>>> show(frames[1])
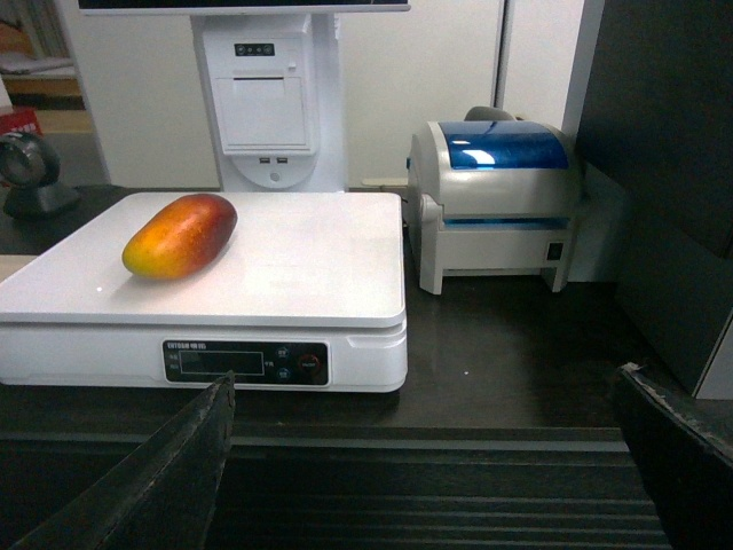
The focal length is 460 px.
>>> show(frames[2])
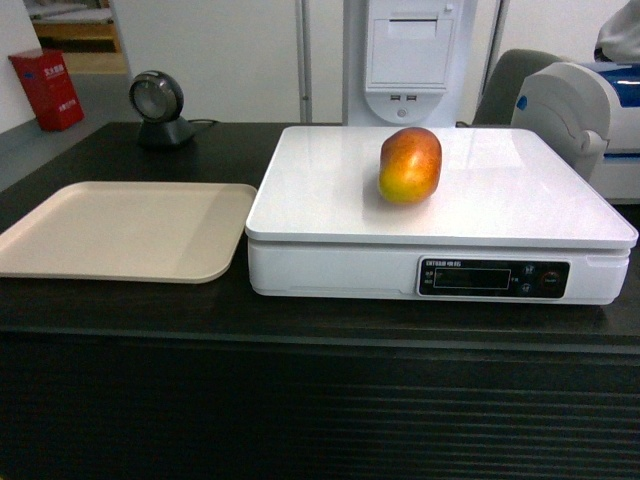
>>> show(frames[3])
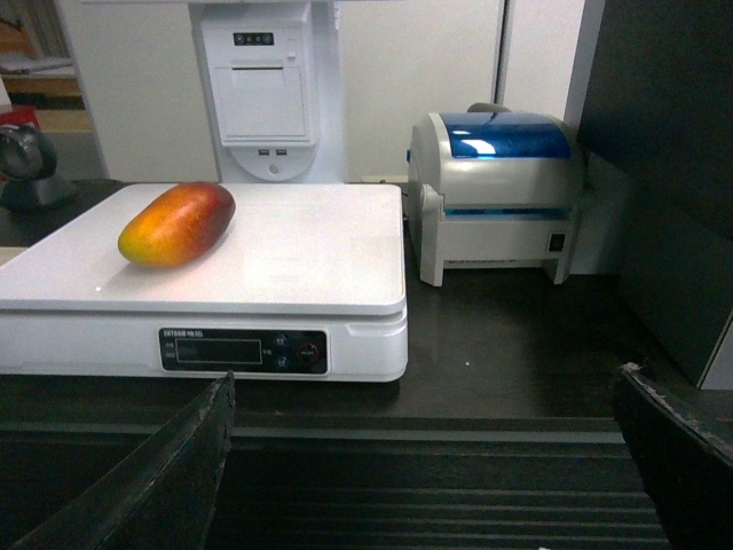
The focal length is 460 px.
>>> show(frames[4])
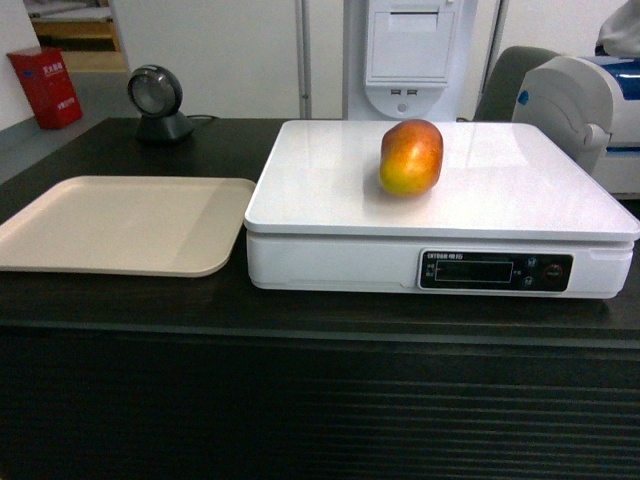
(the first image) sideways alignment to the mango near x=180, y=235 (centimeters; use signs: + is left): +17.4
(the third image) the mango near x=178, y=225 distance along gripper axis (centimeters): 26.7
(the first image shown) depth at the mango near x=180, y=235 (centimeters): 37.7
